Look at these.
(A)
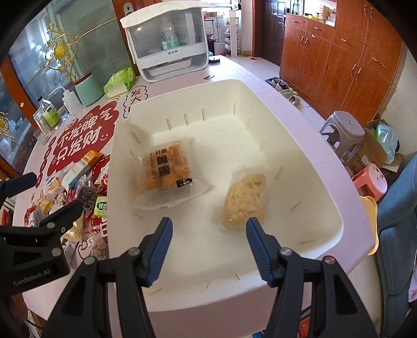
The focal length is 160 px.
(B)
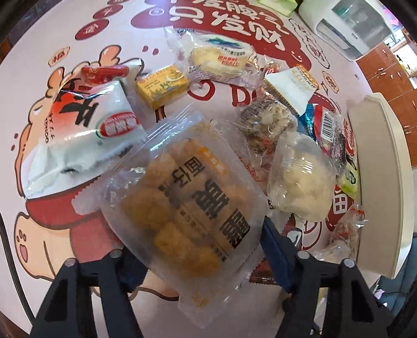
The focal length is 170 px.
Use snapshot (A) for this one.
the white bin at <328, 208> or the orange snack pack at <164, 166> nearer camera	the white bin
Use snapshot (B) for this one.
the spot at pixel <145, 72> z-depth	0.148 metres
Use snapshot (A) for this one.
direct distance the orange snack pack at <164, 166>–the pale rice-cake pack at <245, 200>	0.122 metres
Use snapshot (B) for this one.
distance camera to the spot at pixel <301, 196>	0.126 metres
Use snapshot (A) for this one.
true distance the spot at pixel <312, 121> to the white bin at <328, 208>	1.632 metres
